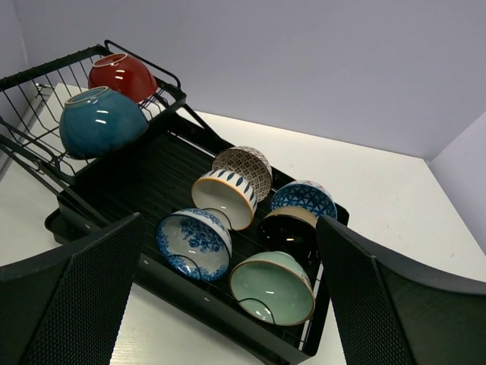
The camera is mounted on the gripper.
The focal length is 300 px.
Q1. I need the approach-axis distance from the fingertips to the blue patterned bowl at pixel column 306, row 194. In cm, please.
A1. 22.9 cm

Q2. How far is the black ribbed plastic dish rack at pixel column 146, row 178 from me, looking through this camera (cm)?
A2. 56.0 cm

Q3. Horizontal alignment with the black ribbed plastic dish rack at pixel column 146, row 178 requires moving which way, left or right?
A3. left

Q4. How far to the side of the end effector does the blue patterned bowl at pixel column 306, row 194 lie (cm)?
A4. right: 11.2 cm

